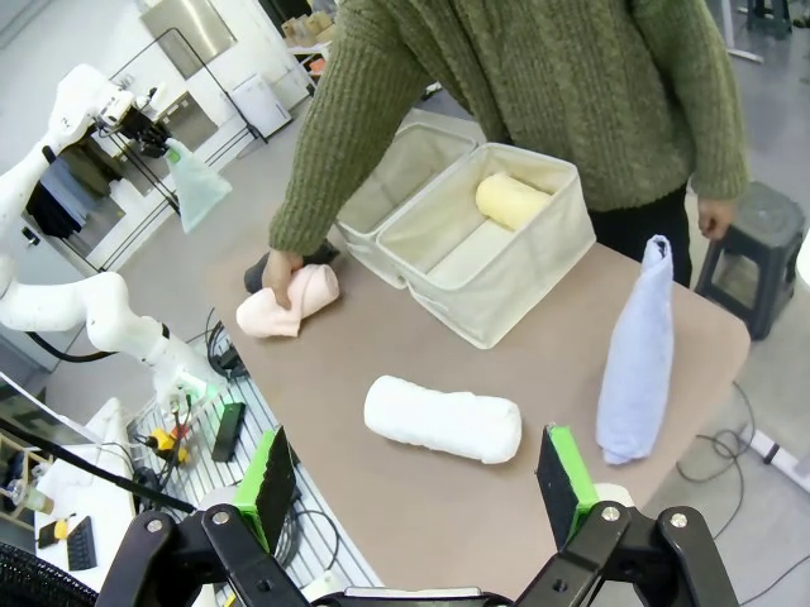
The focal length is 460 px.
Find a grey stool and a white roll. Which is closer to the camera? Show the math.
Grey stool: at (763, 239), depth ≈ 103.8 cm
White roll: at (465, 424), depth ≈ 55.5 cm
Depths: 55.5 < 103.8
Closer: white roll
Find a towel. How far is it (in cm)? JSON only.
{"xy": [634, 395], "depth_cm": 47.8}
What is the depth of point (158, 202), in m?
3.977
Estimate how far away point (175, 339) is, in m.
1.091
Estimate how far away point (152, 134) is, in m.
0.856
